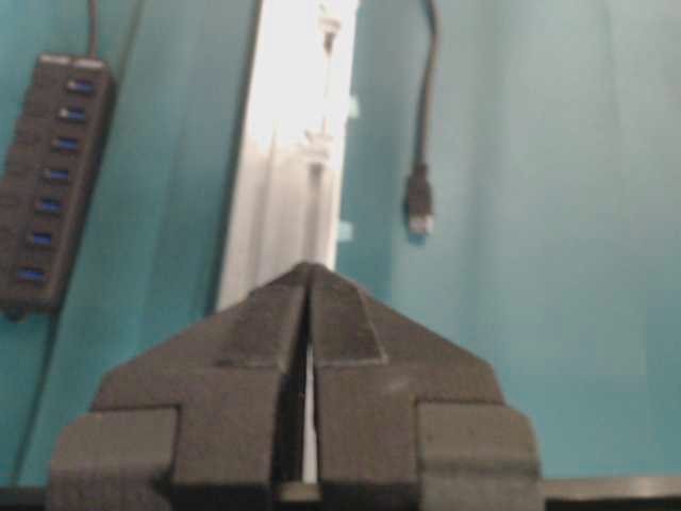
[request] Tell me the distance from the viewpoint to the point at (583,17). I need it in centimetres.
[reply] Approximately 50.7 centimetres.
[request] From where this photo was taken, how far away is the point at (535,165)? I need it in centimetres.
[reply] Approximately 44.7 centimetres.
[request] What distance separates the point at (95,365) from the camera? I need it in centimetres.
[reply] Approximately 36.2 centimetres.
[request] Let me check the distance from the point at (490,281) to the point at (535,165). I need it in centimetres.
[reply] Approximately 9.2 centimetres.
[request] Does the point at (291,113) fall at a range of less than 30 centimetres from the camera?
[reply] No.
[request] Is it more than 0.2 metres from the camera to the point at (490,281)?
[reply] Yes.
